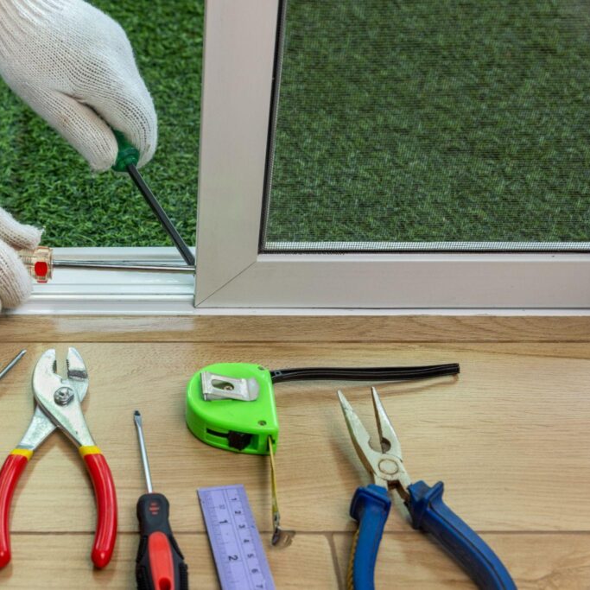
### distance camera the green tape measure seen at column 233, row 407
I'd say 0.752 metres.

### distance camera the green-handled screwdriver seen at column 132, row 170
I'd say 0.856 metres.

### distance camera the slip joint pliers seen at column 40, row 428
I'd say 0.755 metres.

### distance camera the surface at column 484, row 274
I'd say 0.858 metres.

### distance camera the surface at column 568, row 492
I'd say 0.734 metres.

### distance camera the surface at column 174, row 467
I'd say 0.746 metres.

